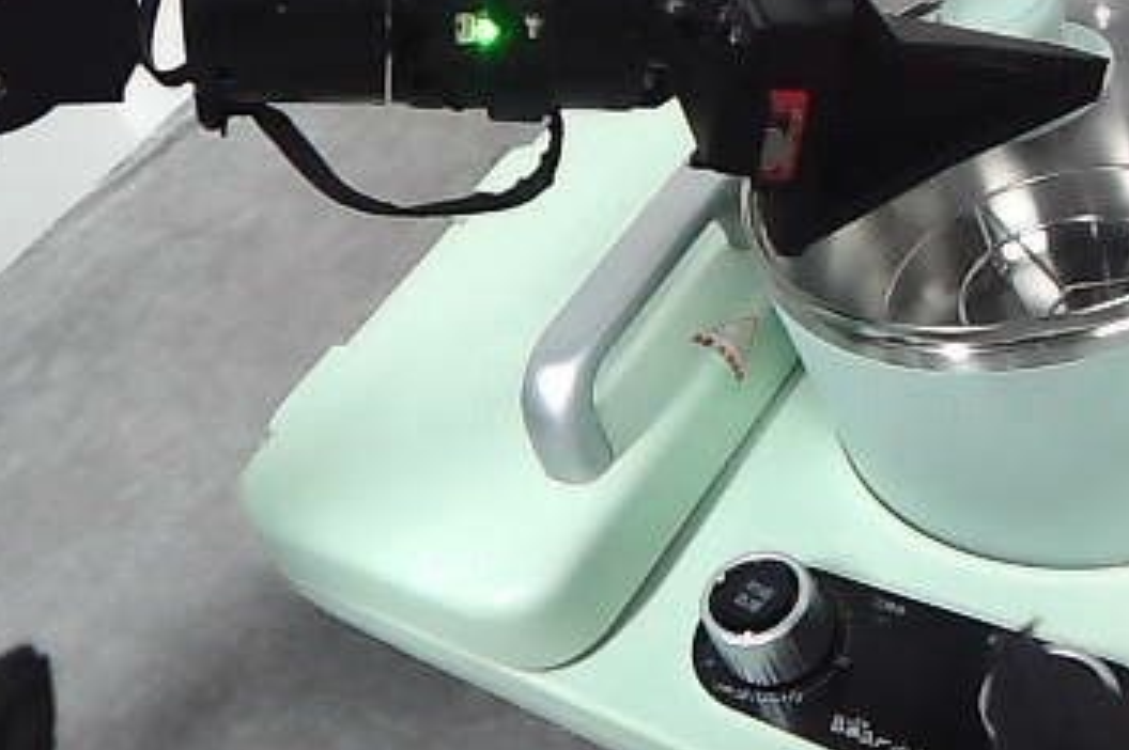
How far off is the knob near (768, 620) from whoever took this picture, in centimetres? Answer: 40.0 centimetres.
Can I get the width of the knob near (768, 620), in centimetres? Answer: 3.7 centimetres.
